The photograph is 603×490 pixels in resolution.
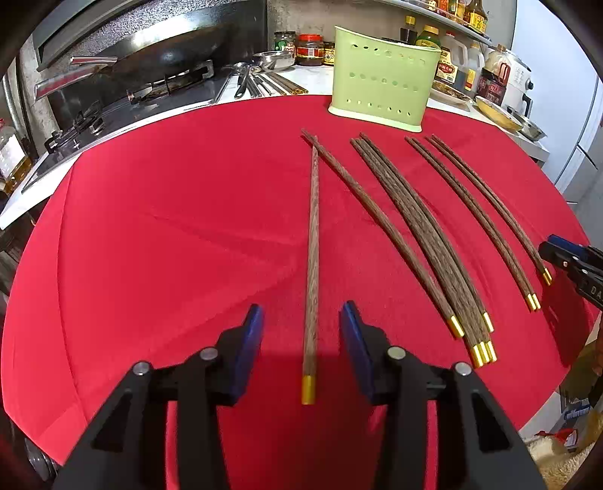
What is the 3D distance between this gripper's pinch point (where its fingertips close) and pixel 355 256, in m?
0.06

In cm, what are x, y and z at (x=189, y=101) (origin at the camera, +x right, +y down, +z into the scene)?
(-21.2, -29.0, 33.5)

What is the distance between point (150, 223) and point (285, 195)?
121 mm

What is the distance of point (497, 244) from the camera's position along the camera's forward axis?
0.16 meters

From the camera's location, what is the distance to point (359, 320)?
9.7 cm

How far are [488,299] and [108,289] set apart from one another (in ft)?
0.97

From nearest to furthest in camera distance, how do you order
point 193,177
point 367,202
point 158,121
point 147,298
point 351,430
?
point 351,430
point 147,298
point 367,202
point 193,177
point 158,121

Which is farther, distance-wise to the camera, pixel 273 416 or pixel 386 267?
pixel 386 267

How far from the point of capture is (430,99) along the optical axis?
0.41m

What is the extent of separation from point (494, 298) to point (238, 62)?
84.5 centimetres

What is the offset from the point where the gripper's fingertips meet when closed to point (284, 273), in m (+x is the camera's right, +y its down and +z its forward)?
(-0.010, -0.023, 0.015)

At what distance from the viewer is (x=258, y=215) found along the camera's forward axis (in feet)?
0.57

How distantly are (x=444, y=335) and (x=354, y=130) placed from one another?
0.25 m

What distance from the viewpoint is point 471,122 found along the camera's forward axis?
0.35 m

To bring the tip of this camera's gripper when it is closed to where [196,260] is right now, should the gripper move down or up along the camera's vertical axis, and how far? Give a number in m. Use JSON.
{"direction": "up", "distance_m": 0.031}

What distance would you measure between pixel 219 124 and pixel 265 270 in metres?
0.24

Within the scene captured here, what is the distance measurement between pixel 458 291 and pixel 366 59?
279mm

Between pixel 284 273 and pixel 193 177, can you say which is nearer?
pixel 284 273

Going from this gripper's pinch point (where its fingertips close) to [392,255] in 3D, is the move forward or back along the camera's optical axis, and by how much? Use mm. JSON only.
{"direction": "forward", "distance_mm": 24}

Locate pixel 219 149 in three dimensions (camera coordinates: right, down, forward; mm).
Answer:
(-91, -117, 230)

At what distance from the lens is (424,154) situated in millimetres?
231

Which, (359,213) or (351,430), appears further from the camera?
(359,213)

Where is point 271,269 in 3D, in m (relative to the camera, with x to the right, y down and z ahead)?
(-0.019, 0.010, 0.147)

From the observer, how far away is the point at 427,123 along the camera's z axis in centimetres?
29.8

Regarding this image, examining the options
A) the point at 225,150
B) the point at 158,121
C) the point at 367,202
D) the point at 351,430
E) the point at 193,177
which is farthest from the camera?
the point at 158,121

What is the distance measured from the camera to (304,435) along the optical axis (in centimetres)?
9.3

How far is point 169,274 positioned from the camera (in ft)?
0.47
